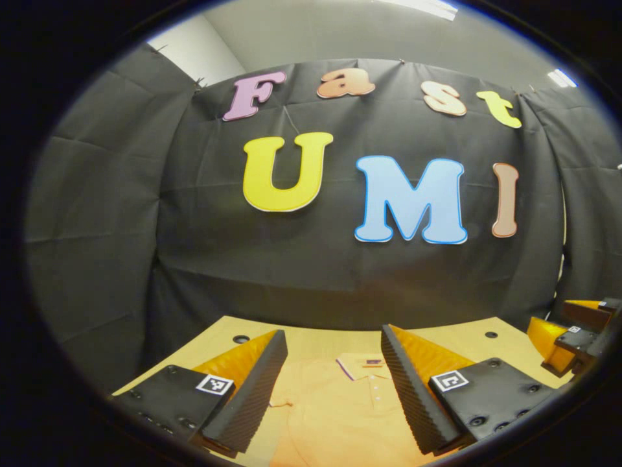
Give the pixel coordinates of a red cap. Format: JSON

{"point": null}

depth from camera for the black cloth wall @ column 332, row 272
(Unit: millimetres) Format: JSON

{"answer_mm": 619}

